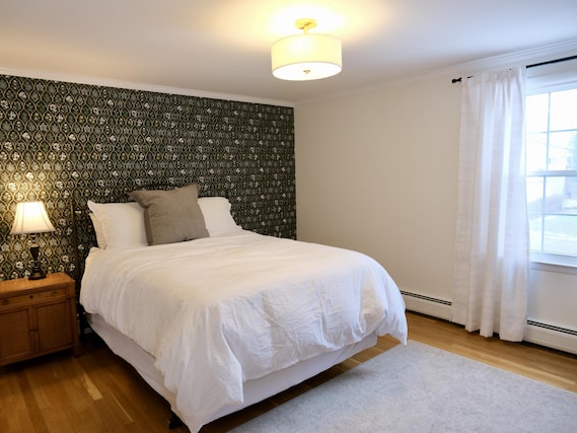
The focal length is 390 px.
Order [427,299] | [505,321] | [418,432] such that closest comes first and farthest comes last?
[418,432] < [505,321] < [427,299]

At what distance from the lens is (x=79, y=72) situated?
10.4 feet

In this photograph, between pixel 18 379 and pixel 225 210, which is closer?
pixel 18 379

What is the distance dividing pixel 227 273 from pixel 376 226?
2.27 metres

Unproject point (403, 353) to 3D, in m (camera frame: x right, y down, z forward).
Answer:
(0.86, 1.03, 2.95)

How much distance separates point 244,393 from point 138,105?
2.77 meters

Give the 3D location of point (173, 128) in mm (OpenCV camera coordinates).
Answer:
(-1146, -882, 3850)

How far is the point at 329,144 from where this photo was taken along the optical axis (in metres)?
4.53

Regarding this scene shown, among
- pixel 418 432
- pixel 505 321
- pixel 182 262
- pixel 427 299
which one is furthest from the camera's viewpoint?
pixel 427 299

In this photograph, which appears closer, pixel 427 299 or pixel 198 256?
pixel 198 256

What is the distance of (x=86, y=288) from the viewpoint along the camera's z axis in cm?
291

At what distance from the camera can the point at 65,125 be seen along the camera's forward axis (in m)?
3.22

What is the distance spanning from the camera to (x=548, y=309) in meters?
3.05

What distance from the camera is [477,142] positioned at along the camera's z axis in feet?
10.7

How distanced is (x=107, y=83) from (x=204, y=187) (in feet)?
4.32

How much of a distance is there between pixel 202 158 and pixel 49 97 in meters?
1.46

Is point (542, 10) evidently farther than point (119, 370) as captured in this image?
No

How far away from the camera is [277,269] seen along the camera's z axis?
7.76 ft

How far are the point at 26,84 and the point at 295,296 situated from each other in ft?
8.94

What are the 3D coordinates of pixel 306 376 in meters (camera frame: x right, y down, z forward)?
(0.11, 0.98, 2.38)

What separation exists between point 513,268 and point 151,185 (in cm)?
322

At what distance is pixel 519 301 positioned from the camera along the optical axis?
121 inches

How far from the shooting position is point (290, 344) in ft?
6.98
